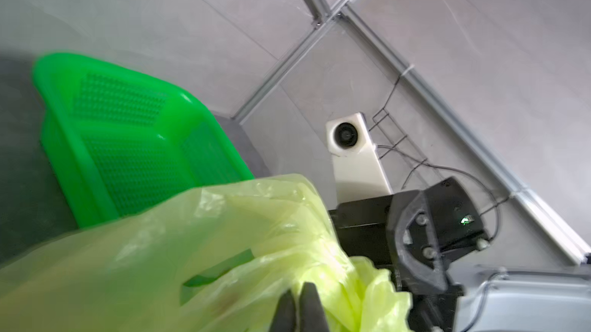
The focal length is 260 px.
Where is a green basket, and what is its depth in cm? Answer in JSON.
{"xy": [136, 143], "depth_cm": 44.1}
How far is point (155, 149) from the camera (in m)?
0.467
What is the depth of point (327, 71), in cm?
80.1
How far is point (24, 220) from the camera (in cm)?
26.1
